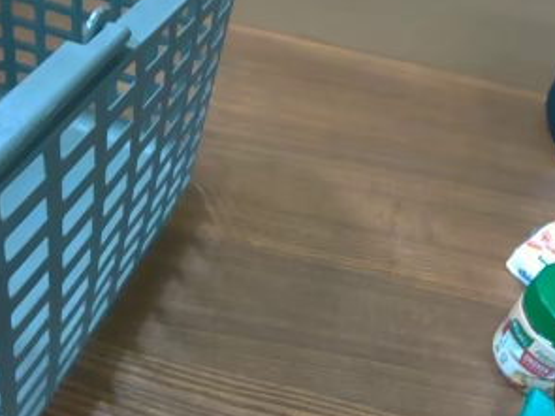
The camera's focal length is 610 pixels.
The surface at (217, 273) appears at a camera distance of 499 millimeters.
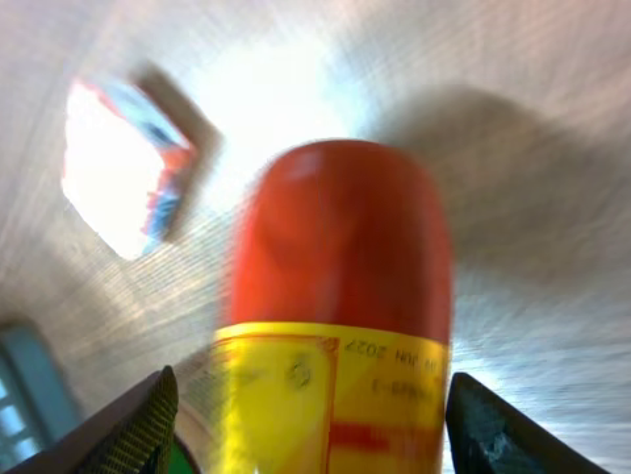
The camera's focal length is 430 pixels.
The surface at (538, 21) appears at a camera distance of 108 millimeters.
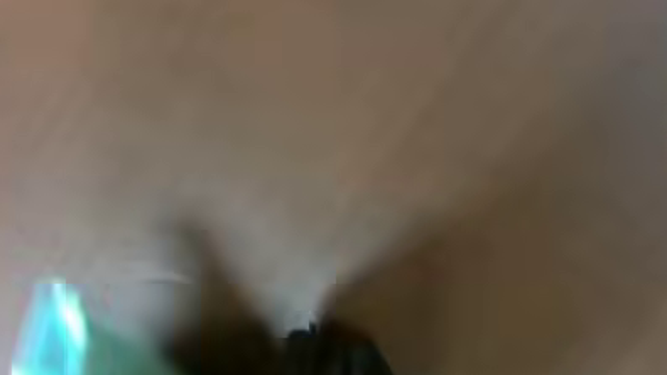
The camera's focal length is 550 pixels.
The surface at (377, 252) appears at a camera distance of 97 millimeters.
